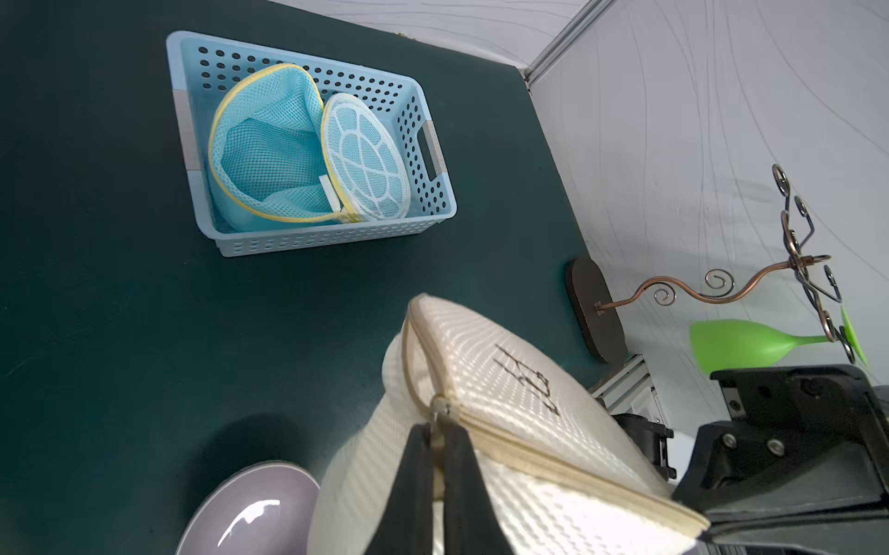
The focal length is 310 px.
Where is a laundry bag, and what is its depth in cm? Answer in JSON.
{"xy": [303, 163], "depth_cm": 39.9}
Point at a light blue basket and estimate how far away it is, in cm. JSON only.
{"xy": [211, 62], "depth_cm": 33.9}
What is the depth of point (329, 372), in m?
0.37
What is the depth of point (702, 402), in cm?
65.2
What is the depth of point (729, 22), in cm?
53.5
